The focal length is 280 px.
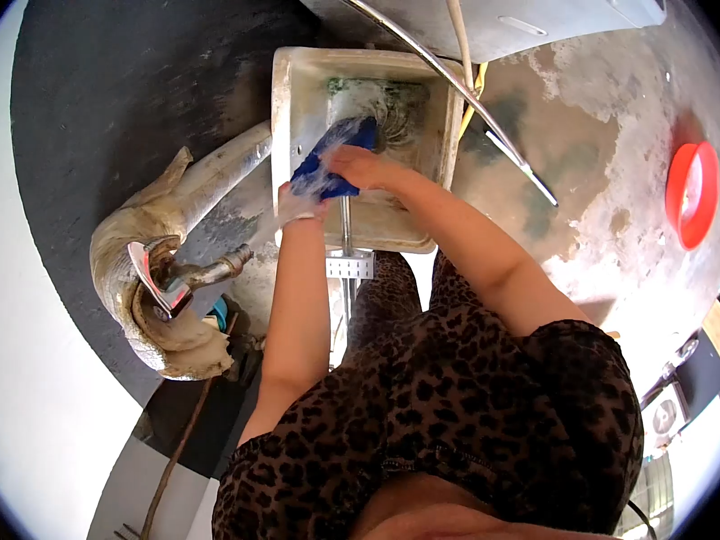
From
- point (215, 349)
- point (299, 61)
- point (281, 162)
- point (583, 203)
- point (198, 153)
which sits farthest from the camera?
point (583, 203)

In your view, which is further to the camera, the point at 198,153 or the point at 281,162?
the point at 281,162

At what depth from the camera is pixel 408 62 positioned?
0.456 metres

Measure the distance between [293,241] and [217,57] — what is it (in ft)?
1.184

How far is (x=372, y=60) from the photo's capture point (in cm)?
45.8

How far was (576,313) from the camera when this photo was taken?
0.669 ft

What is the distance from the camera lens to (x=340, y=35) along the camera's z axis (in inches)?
25.16

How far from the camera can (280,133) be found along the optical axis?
0.510 metres

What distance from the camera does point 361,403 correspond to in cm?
24.5

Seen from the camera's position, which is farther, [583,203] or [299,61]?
[583,203]

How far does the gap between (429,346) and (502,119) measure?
0.967m

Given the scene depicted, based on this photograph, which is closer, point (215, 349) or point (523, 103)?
point (215, 349)

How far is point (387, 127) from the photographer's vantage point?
2.410 feet

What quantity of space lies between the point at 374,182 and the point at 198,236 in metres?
0.316

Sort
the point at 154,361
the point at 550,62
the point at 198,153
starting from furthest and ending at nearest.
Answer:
the point at 550,62 → the point at 198,153 → the point at 154,361

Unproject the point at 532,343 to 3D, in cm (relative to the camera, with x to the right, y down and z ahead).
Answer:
(14.1, 6.2, 19.0)

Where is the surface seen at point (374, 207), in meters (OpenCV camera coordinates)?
(0.044, -0.191, 0.827)

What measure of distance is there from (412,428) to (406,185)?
0.968 ft

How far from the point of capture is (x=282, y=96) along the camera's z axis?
463mm

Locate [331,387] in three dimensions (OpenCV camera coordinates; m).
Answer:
(-0.033, 0.139, 0.306)

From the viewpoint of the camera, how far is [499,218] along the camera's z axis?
3.430 ft

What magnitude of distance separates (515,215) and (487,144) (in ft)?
1.064

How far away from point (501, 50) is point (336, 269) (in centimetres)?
72.8
